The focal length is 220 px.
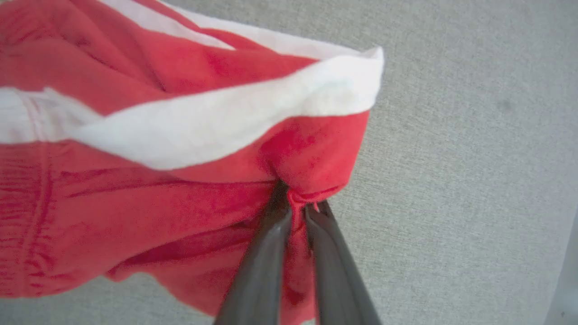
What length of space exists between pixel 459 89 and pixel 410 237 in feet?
0.342

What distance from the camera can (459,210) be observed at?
0.152 meters

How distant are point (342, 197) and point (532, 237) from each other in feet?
0.585

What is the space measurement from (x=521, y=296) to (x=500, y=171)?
0.116m

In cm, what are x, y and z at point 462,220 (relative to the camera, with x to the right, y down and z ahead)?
(12.3, 4.1, 15.4)

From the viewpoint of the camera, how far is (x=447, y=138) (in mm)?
145

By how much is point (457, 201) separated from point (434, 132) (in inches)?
2.06

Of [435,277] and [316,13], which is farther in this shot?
[435,277]

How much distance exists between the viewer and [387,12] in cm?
13.5

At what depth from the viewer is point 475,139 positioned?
15.1cm

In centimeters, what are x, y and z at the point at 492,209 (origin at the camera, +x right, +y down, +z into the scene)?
(15.1, 3.5, 16.0)

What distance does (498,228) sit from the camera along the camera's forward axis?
16.3cm

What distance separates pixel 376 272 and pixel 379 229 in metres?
0.029

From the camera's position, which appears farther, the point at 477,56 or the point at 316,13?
the point at 477,56

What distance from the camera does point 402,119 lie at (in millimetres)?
137

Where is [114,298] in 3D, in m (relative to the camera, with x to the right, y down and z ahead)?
(-0.095, 0.074, 0.117)

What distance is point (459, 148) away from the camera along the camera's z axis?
0.148m

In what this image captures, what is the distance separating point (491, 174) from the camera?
0.157 meters

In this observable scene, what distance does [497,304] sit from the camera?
170 millimetres

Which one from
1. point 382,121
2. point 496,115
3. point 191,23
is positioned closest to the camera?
point 191,23

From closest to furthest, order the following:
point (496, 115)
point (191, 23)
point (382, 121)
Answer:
point (191, 23), point (382, 121), point (496, 115)

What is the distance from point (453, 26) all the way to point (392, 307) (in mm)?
195

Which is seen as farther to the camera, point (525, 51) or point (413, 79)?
point (525, 51)
